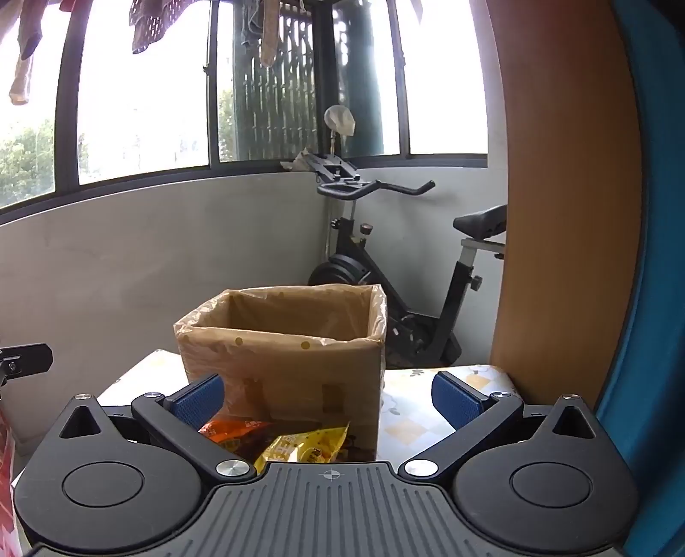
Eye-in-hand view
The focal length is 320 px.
farther target (the spot at <394, 266>, the spot at <398, 327>): The spot at <394, 266>.
camera distance difference the spot at <348, 63> vs the spot at <531, 299>: 100.7cm.
distance between the spot at <398, 327> and the spot at <394, 266>: 60.0cm.
estimated depth of the spot at <111, 79>: 94.3cm.
the spot at <81, 220> camera distance: 95.0cm.
distance the spot at <111, 79> to the spot at <117, 103>: 14.2cm.
